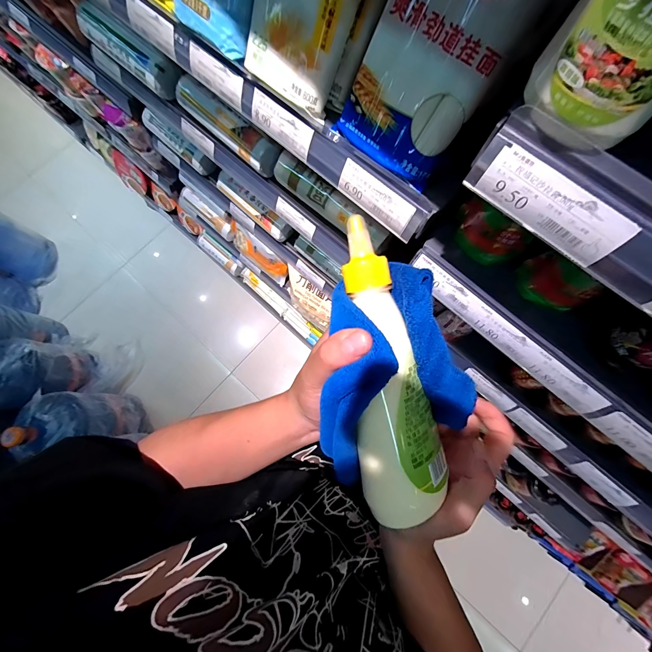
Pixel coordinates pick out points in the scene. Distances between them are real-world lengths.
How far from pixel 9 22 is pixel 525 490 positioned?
2.124 m

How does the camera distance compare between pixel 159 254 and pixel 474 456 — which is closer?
pixel 474 456

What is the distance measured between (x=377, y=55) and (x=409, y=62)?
3.3cm

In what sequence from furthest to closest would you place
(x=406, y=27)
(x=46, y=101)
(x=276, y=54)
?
(x=46, y=101)
(x=276, y=54)
(x=406, y=27)

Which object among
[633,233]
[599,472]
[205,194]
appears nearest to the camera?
[633,233]

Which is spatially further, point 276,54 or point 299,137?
point 299,137

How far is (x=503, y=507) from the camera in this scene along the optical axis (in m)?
1.120

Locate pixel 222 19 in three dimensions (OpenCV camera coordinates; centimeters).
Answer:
(-11.4, -33.7, 33.9)

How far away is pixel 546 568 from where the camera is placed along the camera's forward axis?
1.197 meters

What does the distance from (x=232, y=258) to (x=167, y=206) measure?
443mm

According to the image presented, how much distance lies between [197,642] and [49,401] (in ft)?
4.239

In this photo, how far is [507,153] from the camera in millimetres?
220

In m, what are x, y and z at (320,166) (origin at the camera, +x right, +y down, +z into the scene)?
(-0.007, -0.198, 0.383)

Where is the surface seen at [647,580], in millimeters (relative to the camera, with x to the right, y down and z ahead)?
(1052, 832, 1009)

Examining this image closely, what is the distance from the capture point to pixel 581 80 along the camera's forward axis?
0.577 feet

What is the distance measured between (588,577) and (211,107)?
187.1 cm

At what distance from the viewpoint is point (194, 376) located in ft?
5.552

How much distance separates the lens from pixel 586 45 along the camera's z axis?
0.166 m

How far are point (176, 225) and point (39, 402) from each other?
909mm

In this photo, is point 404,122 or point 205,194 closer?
point 404,122

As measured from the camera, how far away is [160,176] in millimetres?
1111

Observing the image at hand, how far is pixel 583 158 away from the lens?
20.3 centimetres

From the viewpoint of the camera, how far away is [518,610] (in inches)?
47.70
